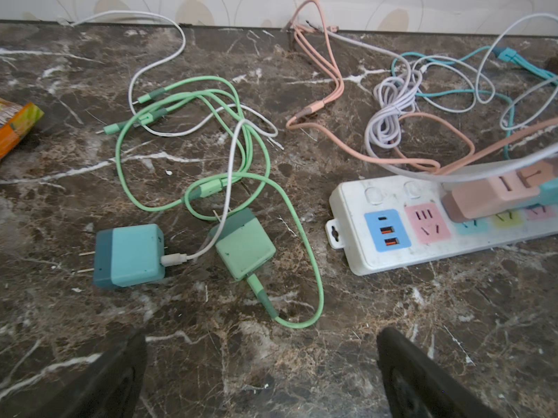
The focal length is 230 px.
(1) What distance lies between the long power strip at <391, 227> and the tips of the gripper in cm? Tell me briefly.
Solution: Approximately 16.8 cm.
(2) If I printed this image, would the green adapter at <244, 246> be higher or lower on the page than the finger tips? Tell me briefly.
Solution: The green adapter at <244, 246> is higher in the image.
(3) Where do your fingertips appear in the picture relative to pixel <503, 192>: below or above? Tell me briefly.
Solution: In the picture, the fingertips are below pixel <503, 192>.
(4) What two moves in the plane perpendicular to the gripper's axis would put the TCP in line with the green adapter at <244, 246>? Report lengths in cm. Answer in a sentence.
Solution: Move 1.2 cm to the left and 2.3 cm down.
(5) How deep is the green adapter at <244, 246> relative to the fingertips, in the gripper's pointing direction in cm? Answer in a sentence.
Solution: The green adapter at <244, 246> is 9.7 cm ahead.
